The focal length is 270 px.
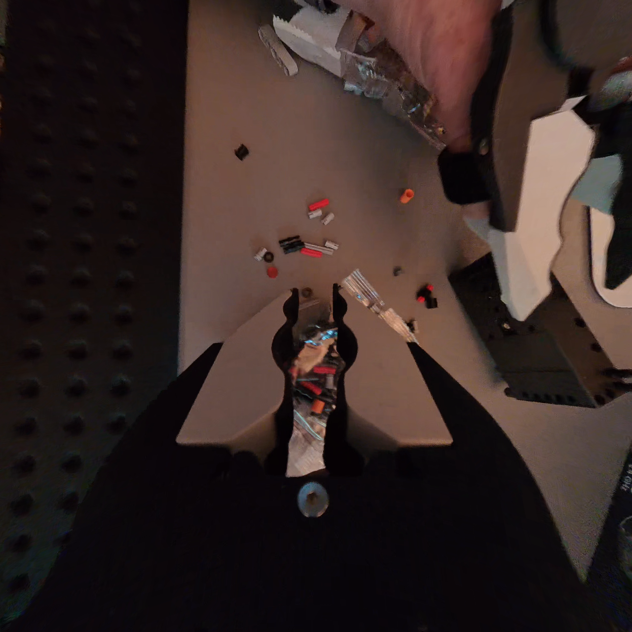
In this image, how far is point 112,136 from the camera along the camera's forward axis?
166 mm

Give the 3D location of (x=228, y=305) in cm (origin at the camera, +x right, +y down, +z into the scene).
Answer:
(-6.3, -0.8, 19.2)

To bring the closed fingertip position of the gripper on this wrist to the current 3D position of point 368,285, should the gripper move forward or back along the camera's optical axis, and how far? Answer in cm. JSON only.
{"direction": "forward", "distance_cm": 5.4}

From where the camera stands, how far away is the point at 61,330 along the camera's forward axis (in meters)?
0.158

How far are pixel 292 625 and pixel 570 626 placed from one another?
1.53 inches

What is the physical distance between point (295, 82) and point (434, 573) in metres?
0.277

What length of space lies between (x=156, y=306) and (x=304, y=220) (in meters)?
0.120

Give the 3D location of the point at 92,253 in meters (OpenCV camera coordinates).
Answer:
(-0.137, -0.038, 0.162)

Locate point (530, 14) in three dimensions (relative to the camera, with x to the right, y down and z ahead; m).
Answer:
(0.065, -0.092, 0.080)

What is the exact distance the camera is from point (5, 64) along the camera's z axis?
157 mm

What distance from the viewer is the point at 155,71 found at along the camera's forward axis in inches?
6.86

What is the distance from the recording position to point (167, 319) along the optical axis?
177 millimetres

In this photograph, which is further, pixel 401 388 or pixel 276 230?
pixel 276 230

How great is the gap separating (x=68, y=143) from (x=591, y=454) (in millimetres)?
456

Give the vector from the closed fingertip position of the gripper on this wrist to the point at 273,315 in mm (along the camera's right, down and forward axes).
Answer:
(-18, 15, -45)

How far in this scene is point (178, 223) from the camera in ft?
0.605

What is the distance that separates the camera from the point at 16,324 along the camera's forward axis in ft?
0.504

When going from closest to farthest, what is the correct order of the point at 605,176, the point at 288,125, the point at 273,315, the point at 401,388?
the point at 401,388 < the point at 273,315 < the point at 605,176 < the point at 288,125

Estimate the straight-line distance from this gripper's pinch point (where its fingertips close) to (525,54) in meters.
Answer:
0.117

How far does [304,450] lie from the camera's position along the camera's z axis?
185 millimetres

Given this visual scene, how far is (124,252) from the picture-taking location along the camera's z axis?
6.52 inches

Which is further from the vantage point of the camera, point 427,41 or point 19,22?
point 19,22

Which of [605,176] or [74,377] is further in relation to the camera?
[74,377]

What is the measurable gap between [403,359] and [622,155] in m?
0.142

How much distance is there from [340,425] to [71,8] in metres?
0.318

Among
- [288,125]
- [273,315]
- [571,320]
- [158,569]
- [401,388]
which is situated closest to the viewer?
[158,569]

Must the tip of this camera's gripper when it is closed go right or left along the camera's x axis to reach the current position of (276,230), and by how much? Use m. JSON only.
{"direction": "left", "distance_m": 0.030}
